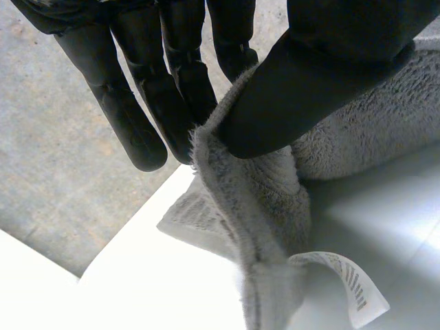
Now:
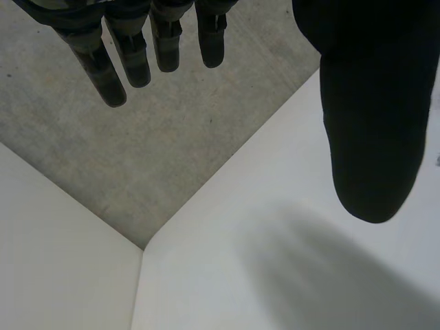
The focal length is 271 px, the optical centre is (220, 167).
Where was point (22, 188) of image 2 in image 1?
out of view
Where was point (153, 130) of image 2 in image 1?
[89, 139]
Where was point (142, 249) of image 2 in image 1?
[79, 277]
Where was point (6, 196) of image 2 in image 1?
out of view
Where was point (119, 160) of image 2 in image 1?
[48, 174]
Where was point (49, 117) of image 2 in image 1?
out of view
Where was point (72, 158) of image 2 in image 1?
out of view
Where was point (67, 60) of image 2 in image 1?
out of view
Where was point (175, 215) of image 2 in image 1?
[118, 234]
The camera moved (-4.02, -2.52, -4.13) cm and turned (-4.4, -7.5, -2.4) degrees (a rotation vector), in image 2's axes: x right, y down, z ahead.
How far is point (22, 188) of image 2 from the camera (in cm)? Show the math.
Match in image 1: out of view, so can't triangulate
Estimated depth: about 51.1 cm
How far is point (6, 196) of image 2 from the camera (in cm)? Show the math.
Match in image 1: out of view, so can't triangulate
Estimated depth: about 46.3 cm
